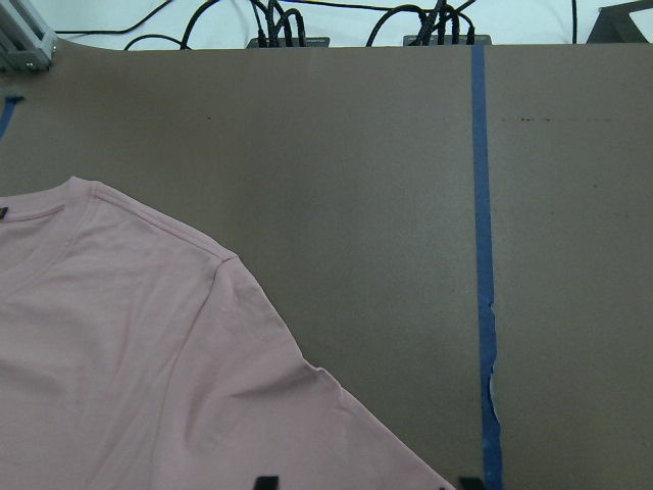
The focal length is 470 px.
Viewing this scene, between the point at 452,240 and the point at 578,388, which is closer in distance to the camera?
the point at 578,388

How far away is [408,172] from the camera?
346mm

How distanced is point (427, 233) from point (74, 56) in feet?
1.197

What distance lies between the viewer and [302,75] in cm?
39.9

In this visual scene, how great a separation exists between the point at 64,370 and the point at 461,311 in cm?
25.8

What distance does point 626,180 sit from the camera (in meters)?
0.324

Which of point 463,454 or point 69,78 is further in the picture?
point 69,78

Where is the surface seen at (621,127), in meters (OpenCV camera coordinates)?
(0.215, -0.085, 0.343)

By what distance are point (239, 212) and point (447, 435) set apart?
20.3 cm

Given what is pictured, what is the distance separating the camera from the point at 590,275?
0.298 meters

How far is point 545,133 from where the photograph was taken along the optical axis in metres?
0.348

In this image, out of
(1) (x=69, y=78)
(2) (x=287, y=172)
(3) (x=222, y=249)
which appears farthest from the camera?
(1) (x=69, y=78)

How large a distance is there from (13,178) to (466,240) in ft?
1.178

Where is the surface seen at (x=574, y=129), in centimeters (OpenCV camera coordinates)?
(18.2, -8.4, 34.7)

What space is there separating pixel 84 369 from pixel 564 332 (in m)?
0.303

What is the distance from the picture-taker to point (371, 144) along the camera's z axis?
360 millimetres

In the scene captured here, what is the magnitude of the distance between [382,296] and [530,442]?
0.117 m

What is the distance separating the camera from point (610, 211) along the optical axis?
315 millimetres

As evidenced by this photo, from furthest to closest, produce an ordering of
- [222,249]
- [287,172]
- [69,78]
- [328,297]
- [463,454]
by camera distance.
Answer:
[69,78] → [287,172] → [222,249] → [328,297] → [463,454]

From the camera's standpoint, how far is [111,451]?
280 millimetres

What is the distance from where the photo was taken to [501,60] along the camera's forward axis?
0.383 meters

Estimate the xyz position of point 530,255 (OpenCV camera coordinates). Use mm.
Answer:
(132, 8, 308)
